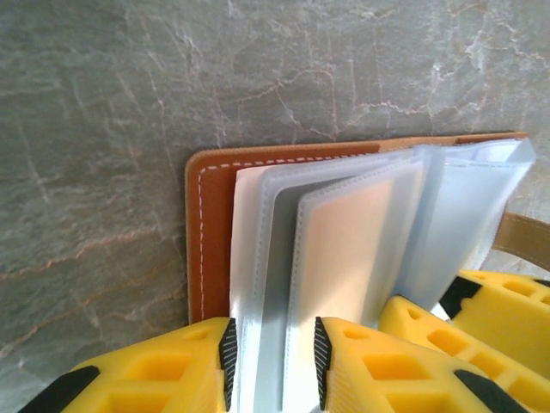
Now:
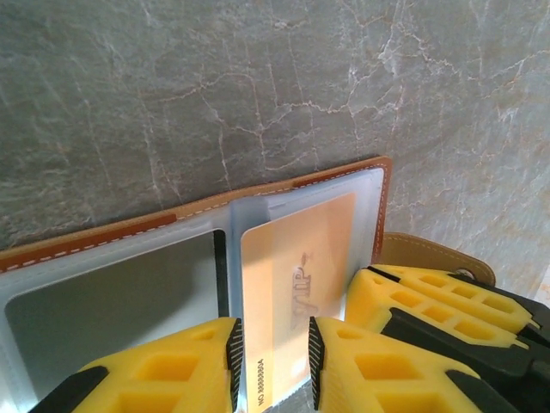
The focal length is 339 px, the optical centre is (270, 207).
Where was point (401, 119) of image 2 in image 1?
[481, 120]
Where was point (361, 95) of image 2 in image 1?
[442, 93]
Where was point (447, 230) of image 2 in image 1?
hidden
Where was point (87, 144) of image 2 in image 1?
[158, 147]
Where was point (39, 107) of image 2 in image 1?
[112, 108]
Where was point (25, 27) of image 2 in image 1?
[104, 21]
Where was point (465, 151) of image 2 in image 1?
[543, 155]
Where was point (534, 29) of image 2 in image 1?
out of view
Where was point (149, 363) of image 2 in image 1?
on the gripper
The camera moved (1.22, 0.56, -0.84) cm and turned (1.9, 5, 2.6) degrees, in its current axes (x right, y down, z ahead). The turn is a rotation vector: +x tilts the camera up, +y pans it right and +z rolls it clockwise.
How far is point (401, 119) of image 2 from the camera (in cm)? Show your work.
Same point in image 1: (481, 120)
Lens distortion: small
Without the rotation = (481, 120) rotated by (-1.9, -5, -2.6) degrees = (437, 127)
Shift in x = 437 − 401 = 36 px
Pixels from centre = 437 − 270 = 167 px
Depth = (focal length × move right − pixels from centre × move ahead) ÷ shift = (339 × 1.22 − 167 × (-0.84)) ÷ 36 = (413.58 − (-140.28)) ÷ 36 = 553.86 ÷ 36 = 15.4 cm
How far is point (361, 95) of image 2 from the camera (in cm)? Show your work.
Same point in image 1: (442, 93)
Lens distortion: small
Without the rotation = (442, 93) rotated by (-1.9, -5, -2.6) degrees = (400, 103)
Shift in x = 400 − 361 = 39 px
Pixels from centre = 400 − 270 = 130 px
Depth = (focal length × move right − pixels from centre × move ahead) ÷ shift = (339 × 1.22 − 130 × (-0.84)) ÷ 39 = (413.58 − (-109.2)) ÷ 39 = 522.78 ÷ 39 = 13.4 cm
